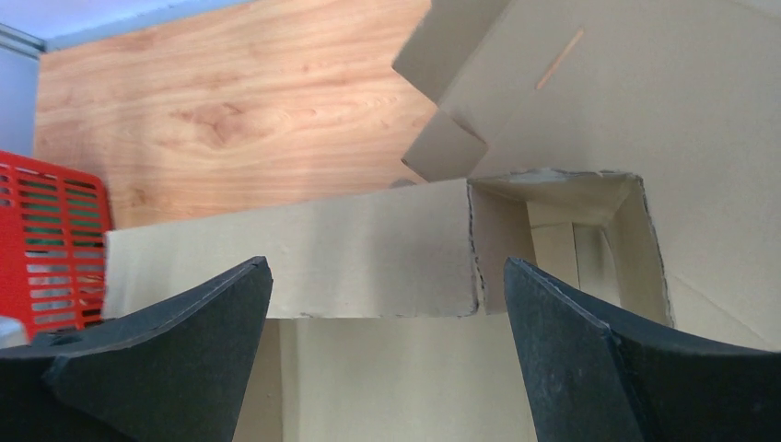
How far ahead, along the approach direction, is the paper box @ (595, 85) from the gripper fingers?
207 mm
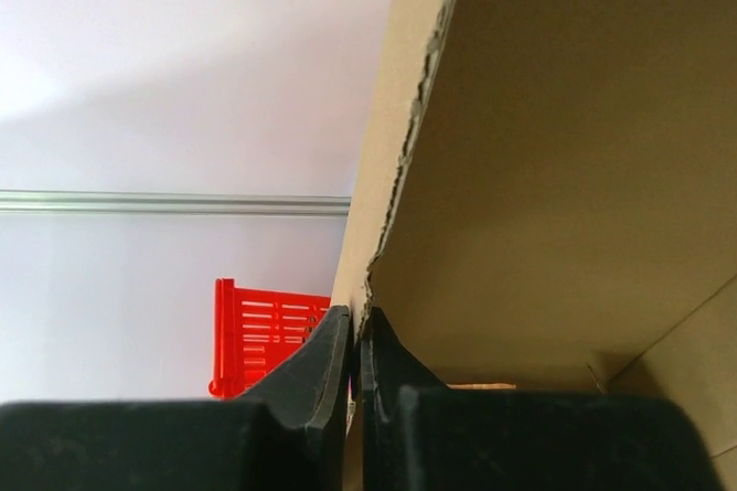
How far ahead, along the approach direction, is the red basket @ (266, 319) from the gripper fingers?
236 mm
